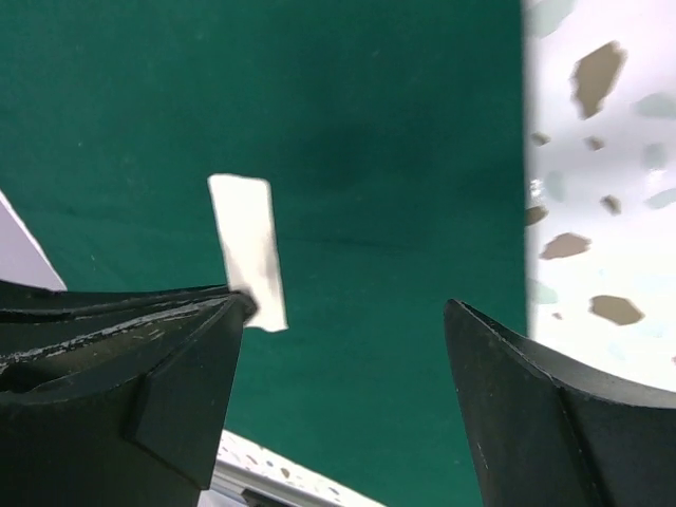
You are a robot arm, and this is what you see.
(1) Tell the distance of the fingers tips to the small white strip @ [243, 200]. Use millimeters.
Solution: Approximately 53 millimeters
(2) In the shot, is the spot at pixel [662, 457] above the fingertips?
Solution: No
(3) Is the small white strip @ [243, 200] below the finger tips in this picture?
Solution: No
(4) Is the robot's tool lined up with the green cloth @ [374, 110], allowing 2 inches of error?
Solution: Yes
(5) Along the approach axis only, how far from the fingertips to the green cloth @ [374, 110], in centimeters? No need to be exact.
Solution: Approximately 10 centimeters
